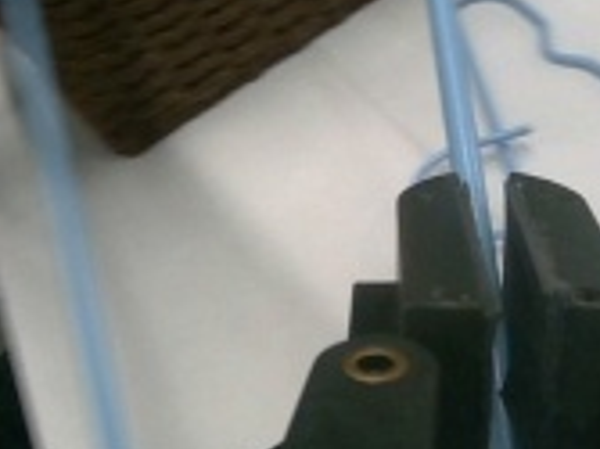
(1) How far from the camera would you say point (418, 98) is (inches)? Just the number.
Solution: 14.4
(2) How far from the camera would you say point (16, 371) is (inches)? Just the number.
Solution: 18.2
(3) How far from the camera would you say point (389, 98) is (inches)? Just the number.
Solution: 14.7
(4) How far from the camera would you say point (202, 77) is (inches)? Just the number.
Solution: 16.2
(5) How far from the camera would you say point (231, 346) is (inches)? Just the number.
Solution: 12.6
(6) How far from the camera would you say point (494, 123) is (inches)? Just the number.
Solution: 13.2
